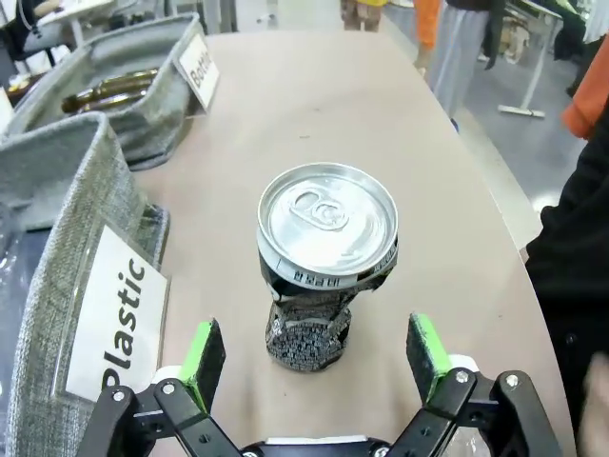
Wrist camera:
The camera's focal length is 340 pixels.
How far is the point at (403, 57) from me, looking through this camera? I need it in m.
0.524 meters
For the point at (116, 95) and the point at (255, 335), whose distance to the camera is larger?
The point at (116, 95)
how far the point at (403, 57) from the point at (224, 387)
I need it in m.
0.563 meters
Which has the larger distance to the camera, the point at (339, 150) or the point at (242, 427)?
The point at (339, 150)
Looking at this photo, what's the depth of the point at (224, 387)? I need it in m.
0.208 meters
